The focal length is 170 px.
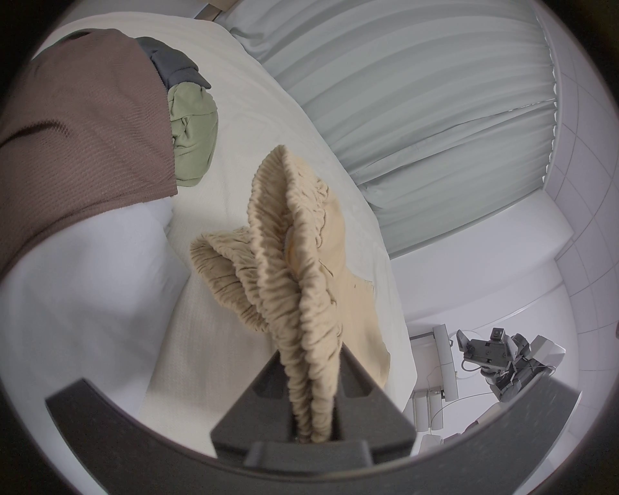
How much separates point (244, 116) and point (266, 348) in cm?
40.2

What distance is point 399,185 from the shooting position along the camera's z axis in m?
1.270

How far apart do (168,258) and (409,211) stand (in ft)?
5.941

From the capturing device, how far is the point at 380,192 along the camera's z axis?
1.349 m

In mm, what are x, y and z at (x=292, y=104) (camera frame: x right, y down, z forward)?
(-82, -722, 680)

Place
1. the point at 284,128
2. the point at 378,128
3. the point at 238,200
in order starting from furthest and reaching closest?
1. the point at 378,128
2. the point at 284,128
3. the point at 238,200

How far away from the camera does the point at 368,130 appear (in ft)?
3.118

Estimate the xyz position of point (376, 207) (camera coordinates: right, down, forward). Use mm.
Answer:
(631, -388, 1496)

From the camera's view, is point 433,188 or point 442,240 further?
point 442,240

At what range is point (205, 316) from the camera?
0.123 meters

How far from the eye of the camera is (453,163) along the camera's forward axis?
3.370 ft

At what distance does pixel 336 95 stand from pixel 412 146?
64.8cm

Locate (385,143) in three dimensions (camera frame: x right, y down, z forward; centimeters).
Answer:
(55.3, -76.0, 103.6)

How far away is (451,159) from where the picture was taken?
998 millimetres

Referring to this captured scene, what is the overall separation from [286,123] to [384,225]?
1.500 m

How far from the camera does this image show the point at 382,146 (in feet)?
3.477

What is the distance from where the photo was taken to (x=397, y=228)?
1.682 m

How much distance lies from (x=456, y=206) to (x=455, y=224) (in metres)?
0.296

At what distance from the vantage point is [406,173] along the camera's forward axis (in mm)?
1176

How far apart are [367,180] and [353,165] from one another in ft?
0.532

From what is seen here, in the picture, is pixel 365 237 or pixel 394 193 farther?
pixel 394 193

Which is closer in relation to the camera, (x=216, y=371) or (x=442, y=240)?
(x=216, y=371)

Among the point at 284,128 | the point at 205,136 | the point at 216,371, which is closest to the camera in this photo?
the point at 216,371
